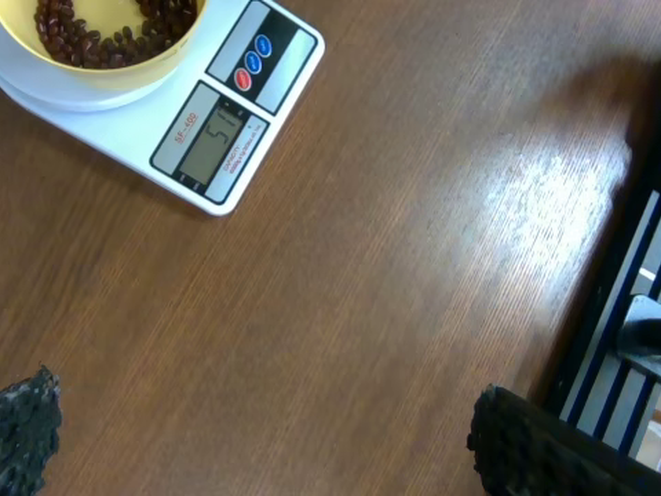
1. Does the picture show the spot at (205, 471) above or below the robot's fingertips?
below
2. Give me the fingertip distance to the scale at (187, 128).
0.238 m
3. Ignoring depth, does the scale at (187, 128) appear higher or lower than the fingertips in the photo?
higher
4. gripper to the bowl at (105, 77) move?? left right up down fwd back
0.093 m left, 0.049 m up and 0.192 m forward
